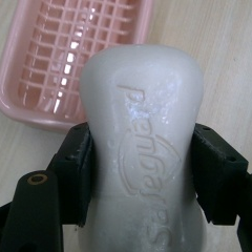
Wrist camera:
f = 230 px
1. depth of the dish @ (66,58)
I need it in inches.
Approximately 6.2 in.
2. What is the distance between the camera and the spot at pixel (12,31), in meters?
Approximately 0.143 m.
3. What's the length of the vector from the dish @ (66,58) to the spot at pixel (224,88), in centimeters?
Approximately 11.7 cm.
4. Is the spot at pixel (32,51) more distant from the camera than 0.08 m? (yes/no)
Yes.
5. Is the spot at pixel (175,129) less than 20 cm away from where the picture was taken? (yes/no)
Yes.
